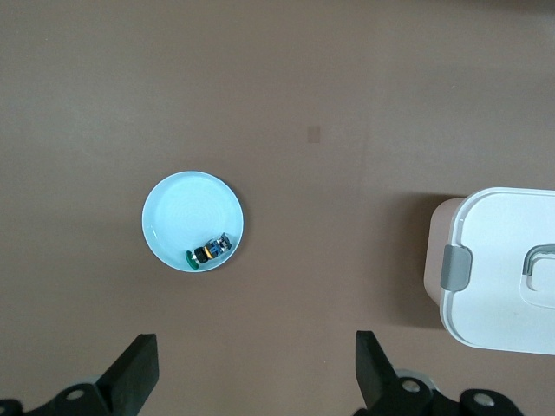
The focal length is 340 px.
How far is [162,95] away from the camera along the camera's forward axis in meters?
0.601

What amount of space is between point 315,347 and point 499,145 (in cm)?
50.8

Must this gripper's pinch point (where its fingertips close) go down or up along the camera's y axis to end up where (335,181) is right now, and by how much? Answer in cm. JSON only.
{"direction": "up", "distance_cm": 11.7}

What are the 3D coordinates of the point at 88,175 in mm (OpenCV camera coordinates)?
(-355, -67, 617)

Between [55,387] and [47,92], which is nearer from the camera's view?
[47,92]

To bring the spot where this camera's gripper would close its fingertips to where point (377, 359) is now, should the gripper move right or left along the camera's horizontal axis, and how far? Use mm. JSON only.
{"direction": "right", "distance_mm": 46}

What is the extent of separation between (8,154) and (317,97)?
57.7 cm

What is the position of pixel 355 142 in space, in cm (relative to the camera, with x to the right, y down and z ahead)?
(13.5, -12.5, 60.6)

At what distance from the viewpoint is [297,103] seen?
23.61 inches

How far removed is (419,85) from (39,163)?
0.706m

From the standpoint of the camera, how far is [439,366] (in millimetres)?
649

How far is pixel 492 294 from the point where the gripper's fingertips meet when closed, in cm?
44.5

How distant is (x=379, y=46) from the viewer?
1.929ft

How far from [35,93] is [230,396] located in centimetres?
67.6

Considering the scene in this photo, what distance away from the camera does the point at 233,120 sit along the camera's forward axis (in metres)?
0.604

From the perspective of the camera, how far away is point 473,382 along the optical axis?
0.652 metres

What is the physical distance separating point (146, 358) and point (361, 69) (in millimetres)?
586

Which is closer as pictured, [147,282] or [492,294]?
[492,294]

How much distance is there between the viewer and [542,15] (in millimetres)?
581

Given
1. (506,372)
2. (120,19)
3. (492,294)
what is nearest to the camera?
(492,294)

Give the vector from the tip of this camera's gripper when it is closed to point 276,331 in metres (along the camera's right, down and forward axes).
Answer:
(0.003, 0.168, 0.481)

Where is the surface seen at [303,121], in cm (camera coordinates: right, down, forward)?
(4.1, -16.2, 60.3)

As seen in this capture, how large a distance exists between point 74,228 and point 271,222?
37.2cm

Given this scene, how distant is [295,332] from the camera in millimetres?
645

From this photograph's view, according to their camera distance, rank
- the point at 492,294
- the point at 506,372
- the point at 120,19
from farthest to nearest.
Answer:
the point at 506,372
the point at 120,19
the point at 492,294

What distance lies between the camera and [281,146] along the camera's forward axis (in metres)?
0.608
